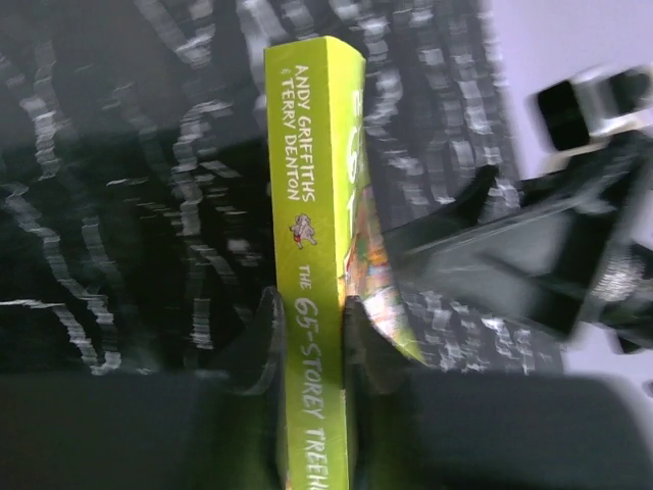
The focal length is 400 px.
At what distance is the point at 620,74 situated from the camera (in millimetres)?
215

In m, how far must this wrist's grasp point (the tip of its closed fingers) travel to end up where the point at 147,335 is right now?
0.102

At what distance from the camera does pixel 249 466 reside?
0.210 ft

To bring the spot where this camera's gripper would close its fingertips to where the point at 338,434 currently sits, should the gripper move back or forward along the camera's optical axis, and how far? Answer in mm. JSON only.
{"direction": "back", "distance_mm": 21}

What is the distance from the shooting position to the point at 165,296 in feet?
0.669

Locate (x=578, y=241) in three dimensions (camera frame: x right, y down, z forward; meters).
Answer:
(0.112, -0.003, 0.177)

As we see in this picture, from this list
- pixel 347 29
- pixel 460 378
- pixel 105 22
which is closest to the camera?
pixel 460 378

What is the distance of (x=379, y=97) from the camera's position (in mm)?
337

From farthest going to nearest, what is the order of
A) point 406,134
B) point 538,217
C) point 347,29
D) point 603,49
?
point 603,49
point 406,134
point 347,29
point 538,217

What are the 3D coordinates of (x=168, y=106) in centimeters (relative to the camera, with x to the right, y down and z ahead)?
(-8.6, -7.6, 21.2)

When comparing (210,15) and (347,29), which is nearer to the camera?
(210,15)

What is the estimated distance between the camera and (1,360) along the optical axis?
0.519 ft

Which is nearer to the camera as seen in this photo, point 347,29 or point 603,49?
point 347,29

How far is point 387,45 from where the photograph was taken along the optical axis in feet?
1.150

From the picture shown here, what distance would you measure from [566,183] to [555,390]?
179mm

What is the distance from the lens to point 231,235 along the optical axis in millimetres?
232

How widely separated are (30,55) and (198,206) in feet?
0.319

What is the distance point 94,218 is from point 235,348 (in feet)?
0.439

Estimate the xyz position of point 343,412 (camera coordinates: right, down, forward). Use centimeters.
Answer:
(0.5, 5.2, 12.6)

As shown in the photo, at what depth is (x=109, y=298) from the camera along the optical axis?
7.33 inches

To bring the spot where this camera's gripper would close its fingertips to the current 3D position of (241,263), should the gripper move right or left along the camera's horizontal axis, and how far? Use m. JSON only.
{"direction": "left", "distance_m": 0.049}

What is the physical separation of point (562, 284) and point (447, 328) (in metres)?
0.212

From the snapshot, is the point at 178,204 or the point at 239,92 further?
the point at 239,92

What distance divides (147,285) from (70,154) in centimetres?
6.9

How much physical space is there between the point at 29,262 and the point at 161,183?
69mm

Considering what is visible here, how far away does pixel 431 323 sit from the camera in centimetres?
36.2

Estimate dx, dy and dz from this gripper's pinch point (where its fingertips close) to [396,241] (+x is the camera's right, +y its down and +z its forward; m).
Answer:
(0.046, -0.024, 0.110)
